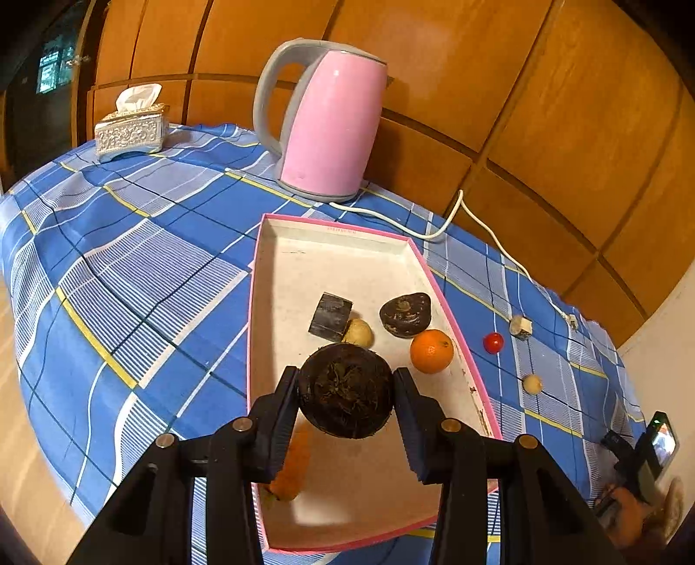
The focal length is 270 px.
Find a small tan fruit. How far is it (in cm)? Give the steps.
Pixel: (358, 334)
Edges: (347, 329), (373, 335)
Span in pixels = sqrt((373 - 347)^2 + (335 - 329)^2) = 27 px
True span ≈ 2.2 cm
Depth = focal length * true span / span in pixels = 270 * 2.2 / 27 = 22.0 cm
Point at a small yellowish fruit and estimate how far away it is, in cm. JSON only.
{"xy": [532, 381], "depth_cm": 26.5}
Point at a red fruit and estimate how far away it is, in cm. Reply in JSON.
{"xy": [493, 342], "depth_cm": 28.6}
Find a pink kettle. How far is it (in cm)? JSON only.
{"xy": [334, 108], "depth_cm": 28.5}
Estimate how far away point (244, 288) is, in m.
0.237
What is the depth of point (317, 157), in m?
0.336
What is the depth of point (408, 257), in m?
0.327
